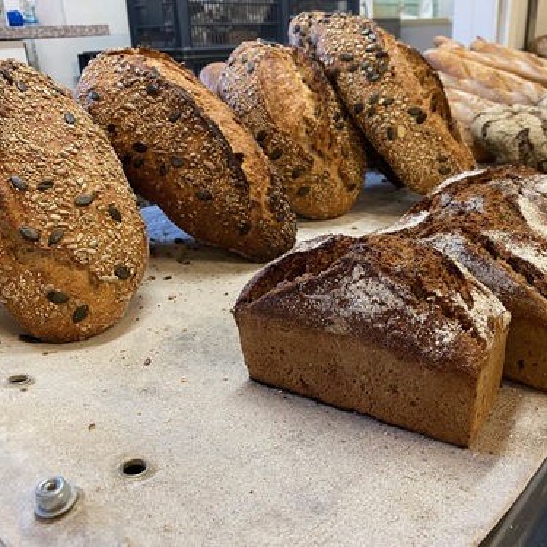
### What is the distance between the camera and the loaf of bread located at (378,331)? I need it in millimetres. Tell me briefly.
The loaf of bread located at (378,331) is at a depth of 623 millimetres.

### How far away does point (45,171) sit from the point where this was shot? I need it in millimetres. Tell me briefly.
The estimated depth of point (45,171) from the camera is 754 millimetres.

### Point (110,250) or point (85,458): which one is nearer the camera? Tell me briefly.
Looking at point (110,250) and point (85,458), the camera sits closer to point (85,458).

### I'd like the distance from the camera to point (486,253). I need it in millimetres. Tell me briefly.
The distance from the camera to point (486,253) is 686 millimetres.

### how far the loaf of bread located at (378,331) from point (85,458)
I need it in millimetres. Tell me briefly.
The distance from the loaf of bread located at (378,331) to point (85,458) is 206 millimetres.

